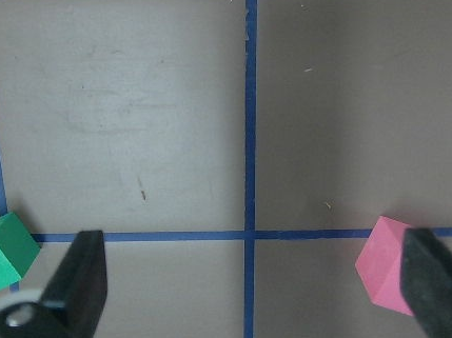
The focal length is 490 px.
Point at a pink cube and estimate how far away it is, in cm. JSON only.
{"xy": [378, 263], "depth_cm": 44.5}
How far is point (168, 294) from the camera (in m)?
0.500
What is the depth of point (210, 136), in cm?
45.3
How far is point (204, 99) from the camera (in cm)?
44.3
